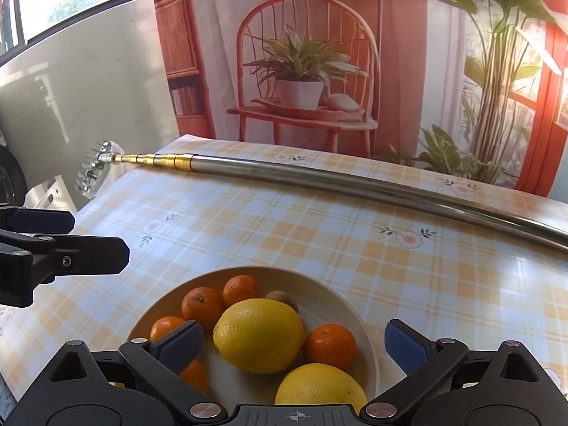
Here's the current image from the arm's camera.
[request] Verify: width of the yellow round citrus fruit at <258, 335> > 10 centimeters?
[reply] No
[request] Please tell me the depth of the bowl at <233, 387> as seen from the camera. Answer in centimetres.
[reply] The camera is 20.7 centimeters from the bowl at <233, 387>.
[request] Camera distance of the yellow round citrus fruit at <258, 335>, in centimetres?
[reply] About 18.5 centimeters.
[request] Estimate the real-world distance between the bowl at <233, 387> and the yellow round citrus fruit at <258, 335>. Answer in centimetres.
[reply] The distance is about 5.9 centimeters.
